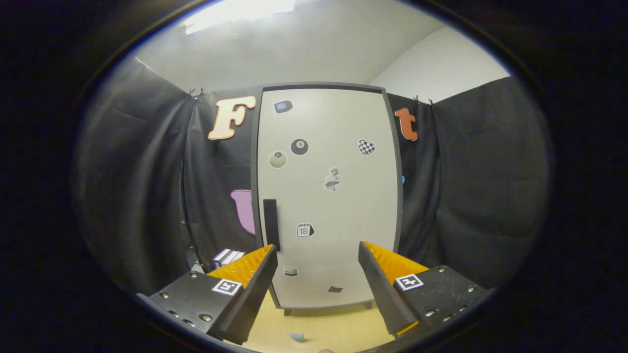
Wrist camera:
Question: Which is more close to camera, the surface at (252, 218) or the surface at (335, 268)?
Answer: the surface at (335, 268)

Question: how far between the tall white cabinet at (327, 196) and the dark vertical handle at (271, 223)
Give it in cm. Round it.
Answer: ~15 centimeters

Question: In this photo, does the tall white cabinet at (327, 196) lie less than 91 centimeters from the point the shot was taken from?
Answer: yes

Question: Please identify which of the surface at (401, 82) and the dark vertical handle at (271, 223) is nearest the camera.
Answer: the dark vertical handle at (271, 223)

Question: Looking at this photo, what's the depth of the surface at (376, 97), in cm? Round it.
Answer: ~40 centimeters

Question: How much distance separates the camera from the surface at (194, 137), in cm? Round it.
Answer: ~77 centimeters

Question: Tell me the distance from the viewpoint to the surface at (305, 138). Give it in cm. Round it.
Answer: ~38 centimeters

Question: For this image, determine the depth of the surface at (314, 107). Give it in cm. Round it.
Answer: ~39 centimeters

